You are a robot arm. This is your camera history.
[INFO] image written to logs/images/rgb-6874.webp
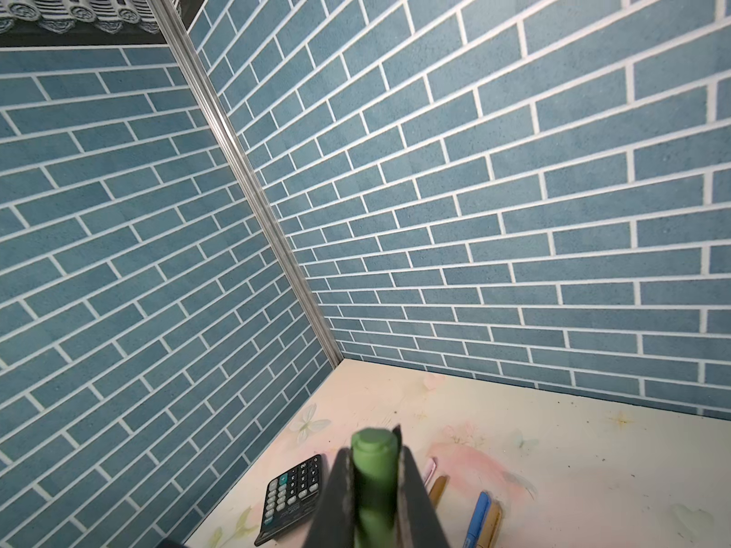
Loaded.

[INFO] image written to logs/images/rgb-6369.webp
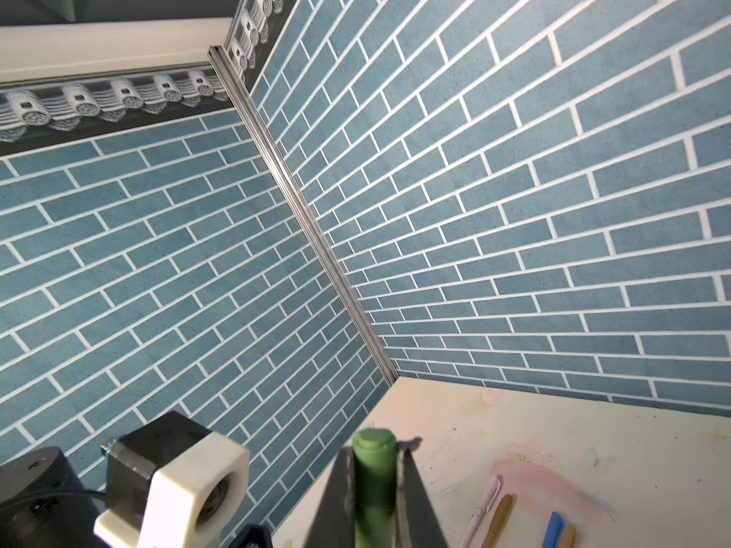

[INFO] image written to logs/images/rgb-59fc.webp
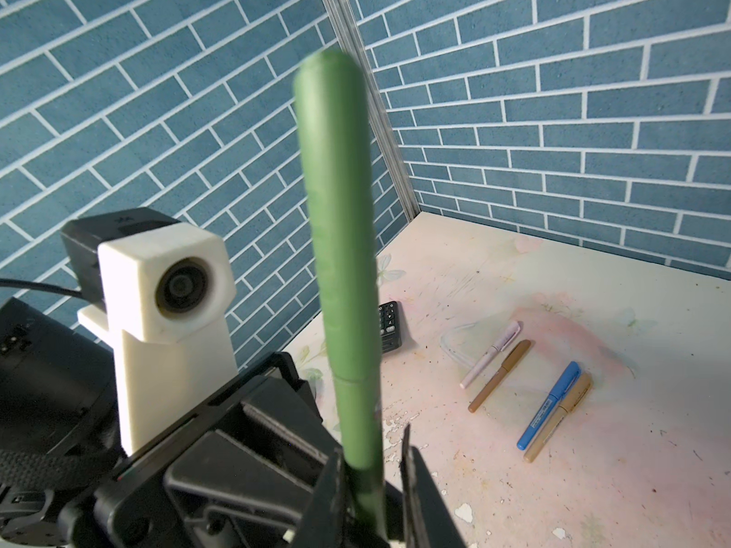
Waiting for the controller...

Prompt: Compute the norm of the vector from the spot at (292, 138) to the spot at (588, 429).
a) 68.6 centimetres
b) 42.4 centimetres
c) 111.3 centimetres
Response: a

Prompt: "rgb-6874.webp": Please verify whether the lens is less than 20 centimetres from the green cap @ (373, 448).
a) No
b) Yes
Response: b

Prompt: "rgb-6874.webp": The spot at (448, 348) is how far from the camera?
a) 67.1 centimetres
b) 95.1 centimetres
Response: a

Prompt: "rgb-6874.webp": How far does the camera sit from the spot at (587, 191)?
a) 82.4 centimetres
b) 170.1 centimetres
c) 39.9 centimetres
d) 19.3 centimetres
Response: c

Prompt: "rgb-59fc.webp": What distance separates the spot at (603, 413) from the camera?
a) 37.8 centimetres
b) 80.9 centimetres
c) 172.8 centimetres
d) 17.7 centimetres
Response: a

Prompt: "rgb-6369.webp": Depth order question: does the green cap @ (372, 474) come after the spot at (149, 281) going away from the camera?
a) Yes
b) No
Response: b

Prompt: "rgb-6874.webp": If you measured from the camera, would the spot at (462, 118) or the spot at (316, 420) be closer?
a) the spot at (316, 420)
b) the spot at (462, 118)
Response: b

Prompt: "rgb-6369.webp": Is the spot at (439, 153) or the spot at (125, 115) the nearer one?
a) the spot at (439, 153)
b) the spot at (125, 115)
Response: a

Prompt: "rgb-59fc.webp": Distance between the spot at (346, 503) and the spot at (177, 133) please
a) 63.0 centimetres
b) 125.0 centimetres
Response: a

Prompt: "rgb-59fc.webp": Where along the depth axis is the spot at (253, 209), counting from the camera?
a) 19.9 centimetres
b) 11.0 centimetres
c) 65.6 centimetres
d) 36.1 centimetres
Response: c

